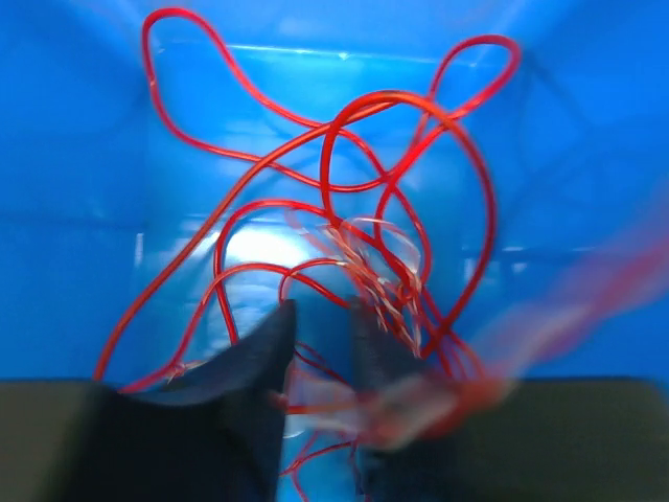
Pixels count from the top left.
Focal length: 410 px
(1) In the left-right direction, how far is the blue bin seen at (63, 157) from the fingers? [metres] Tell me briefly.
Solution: Probably 0.071 m to the left.
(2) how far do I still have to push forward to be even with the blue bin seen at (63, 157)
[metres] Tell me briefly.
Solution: Roughly 0.013 m.
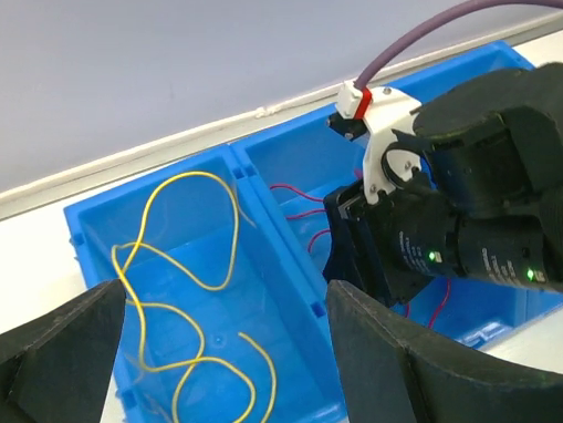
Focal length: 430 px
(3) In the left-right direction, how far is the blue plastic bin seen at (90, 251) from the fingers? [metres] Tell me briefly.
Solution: Probably 0.113 m to the left.
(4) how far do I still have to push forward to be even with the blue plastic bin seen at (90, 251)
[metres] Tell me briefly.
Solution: Roughly 0.126 m.
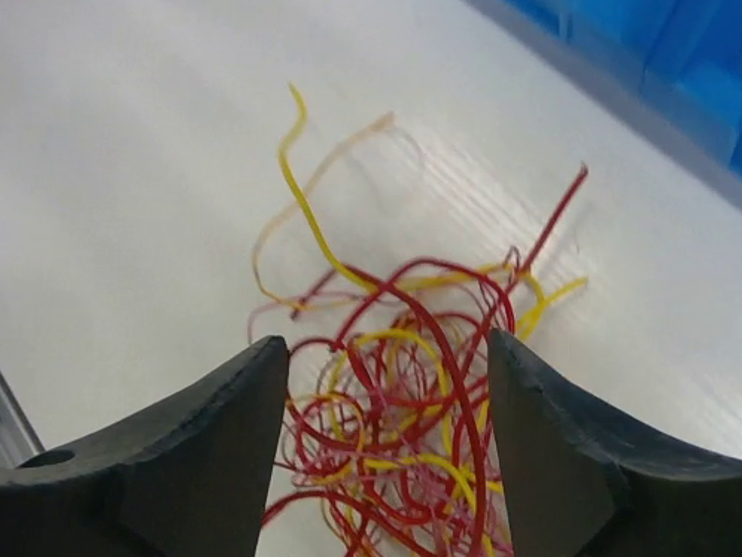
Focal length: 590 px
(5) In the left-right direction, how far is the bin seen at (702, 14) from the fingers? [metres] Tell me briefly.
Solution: Probably 0.106 m to the right.
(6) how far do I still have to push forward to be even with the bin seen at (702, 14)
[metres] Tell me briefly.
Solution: Roughly 0.113 m.
